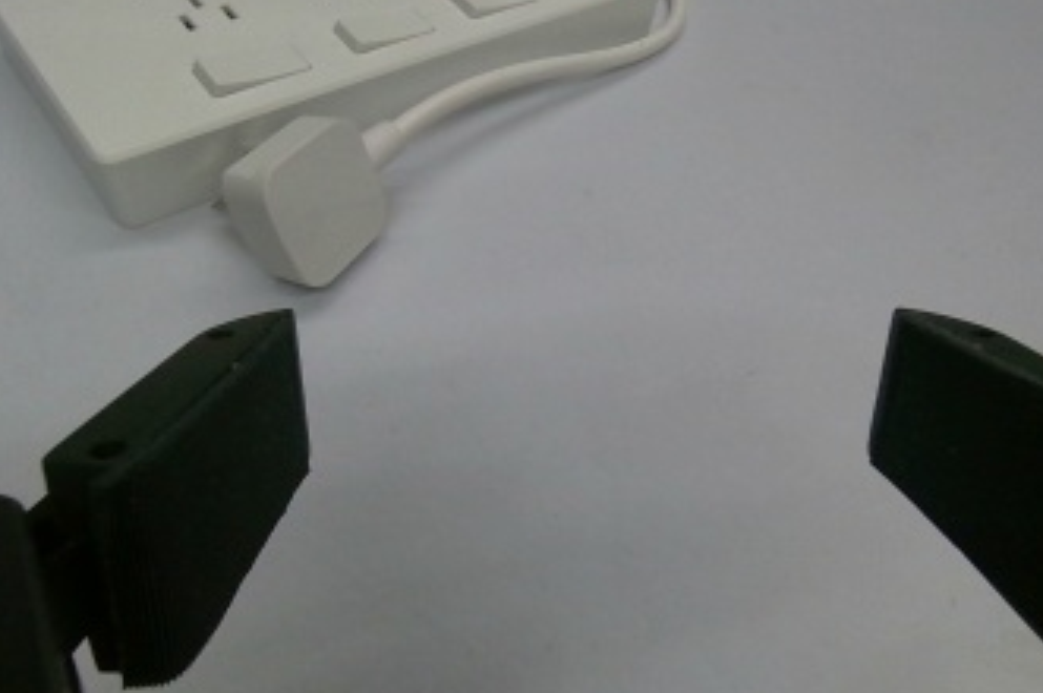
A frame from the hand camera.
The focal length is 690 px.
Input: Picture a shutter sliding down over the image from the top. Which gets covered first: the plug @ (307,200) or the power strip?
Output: The power strip
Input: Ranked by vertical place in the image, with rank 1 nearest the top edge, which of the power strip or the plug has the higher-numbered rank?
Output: The plug
